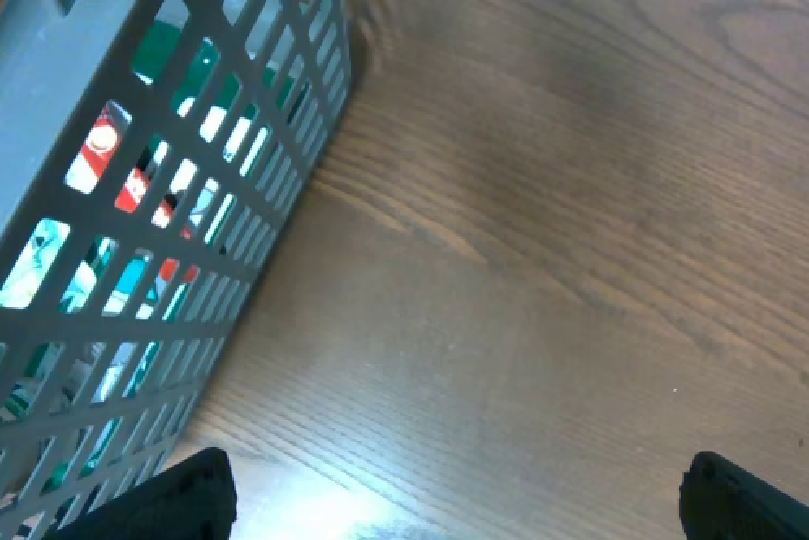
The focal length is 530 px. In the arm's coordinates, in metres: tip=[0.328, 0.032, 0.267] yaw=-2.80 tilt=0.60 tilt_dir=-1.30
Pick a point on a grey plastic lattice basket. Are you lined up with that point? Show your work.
Grey plastic lattice basket: pixel (96, 278)
Going straight down, the gripper lands at: (433, 395)
Offset right in the image ~ -0.117 m
Offset up in the image ~ 0.048 m
Image right, in the arm's axes = (cos(yaw), sin(yaw)) = (cos(-2.80), sin(-2.80)) = (-0.942, -0.335)
Image up, in the arm's axes = (-sin(yaw), cos(yaw)) = (0.335, -0.942)
Move = offset right * image right + offset up * image up = -0.117 * (-0.942, -0.335) + 0.048 * (0.335, -0.942) = (0.126, -0.006) m
Goal = tip + move = (0.328, 0.032) + (0.126, -0.006) = (0.454, 0.026) m
Length of the move = sqrt(0.126**2 + (-0.006)**2) = 0.126 m
Lined up (within 0.02 m)? 0.126 >= 0.02, so no
